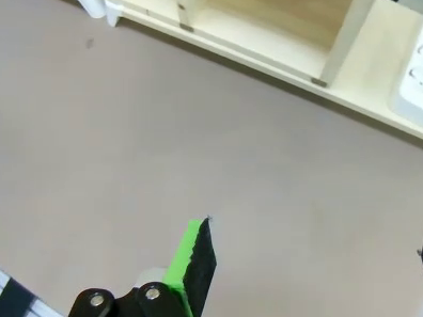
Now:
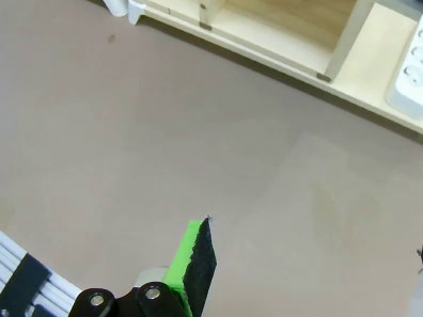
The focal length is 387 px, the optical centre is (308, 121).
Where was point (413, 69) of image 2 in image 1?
[420, 71]
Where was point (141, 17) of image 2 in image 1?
[120, 19]
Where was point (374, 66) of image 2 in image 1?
[376, 67]
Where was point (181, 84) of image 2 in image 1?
[163, 92]
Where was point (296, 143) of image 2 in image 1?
[290, 155]
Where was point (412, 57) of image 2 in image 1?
[419, 56]
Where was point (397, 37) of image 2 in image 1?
[402, 34]
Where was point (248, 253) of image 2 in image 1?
[238, 278]
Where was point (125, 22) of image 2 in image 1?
[104, 25]
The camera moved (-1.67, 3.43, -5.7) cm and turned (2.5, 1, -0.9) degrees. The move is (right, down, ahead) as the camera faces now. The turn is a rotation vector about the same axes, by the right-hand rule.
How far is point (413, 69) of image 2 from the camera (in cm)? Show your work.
Same point in image 1: (420, 71)
Lens distortion: small
With the camera's turn undone = (420, 71) rotated by (-2.5, -1, 0.9) degrees = (413, 90)
Parallax in y = 90 − 69 = 21 px
Pixels from centre = 90 − 121 = -31 px
Depth = (focal length × move down − pixels from centre × move ahead) ÷ parallax = (387 × 3.43 − (-31) × (-5.7)) ÷ 21 = (1327.41 − 176.7) ÷ 21 = 1150.71 ÷ 21 = 54.8 cm
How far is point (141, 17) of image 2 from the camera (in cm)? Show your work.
Same point in image 1: (120, 19)
Lens distortion: too large to triangulate
Estimated depth ≈ 59.9 cm
